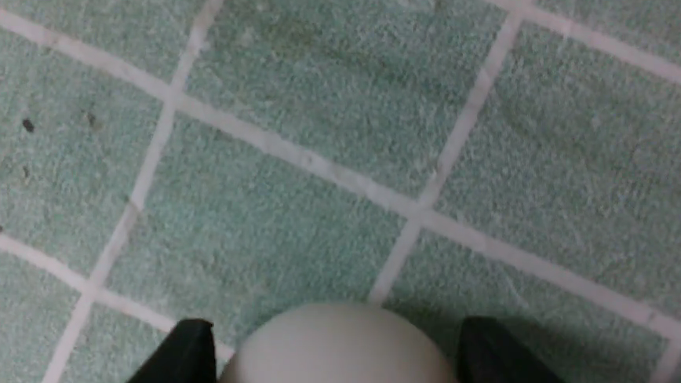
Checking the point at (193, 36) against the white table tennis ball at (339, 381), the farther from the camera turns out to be the point at (193, 36).
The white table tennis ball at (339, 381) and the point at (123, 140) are 6.8 centimetres apart.
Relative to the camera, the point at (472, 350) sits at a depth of 11.2 centimetres.
